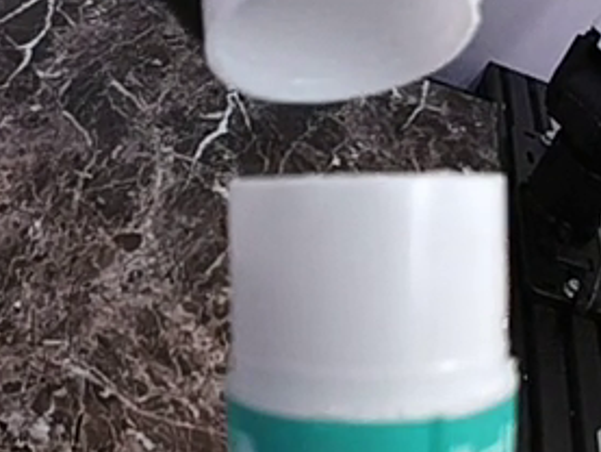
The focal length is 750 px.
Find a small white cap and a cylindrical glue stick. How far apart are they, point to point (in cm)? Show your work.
Small white cap: at (367, 277), depth ≈ 4.9 cm
Cylindrical glue stick: at (372, 379), depth ≈ 5.0 cm
Gap in the image plane ≈ 0.7 cm
Depth gap = 5.0 - 4.9 = 0.1 cm
Straight-line distance = √(gap in the image plane² + depth gap²) = √(0.7² + 0.1²) = 0.7 cm
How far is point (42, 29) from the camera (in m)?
0.531
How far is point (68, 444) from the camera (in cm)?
33.0
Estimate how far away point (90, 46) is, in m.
0.534
